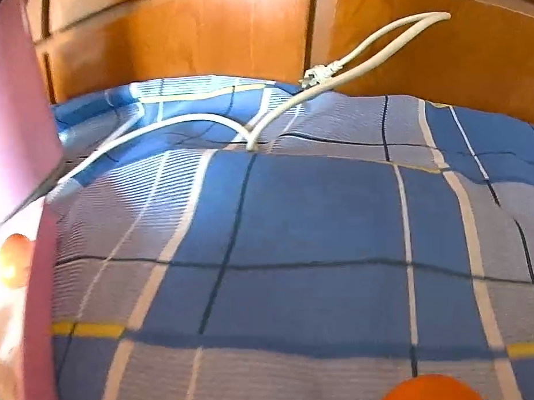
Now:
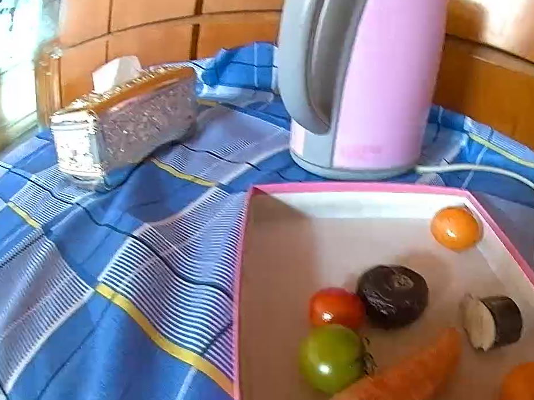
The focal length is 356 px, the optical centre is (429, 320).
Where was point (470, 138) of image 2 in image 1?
[143, 104]
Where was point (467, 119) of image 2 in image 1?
[133, 86]
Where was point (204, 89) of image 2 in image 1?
out of view
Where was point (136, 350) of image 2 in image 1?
out of view
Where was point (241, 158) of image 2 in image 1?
out of view
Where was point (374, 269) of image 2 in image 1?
out of view
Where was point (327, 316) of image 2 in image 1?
out of view
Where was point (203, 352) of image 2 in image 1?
out of view
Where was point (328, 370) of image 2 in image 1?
out of view
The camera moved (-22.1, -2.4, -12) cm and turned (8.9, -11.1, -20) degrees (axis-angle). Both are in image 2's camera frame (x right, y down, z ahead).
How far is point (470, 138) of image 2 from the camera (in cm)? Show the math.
Same point in image 1: (143, 104)
Lens distortion: too large to triangulate
Depth: about 44.0 cm
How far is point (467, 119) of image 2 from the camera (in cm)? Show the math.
Same point in image 1: (133, 86)
Lens distortion: too large to triangulate
Depth: about 42.4 cm
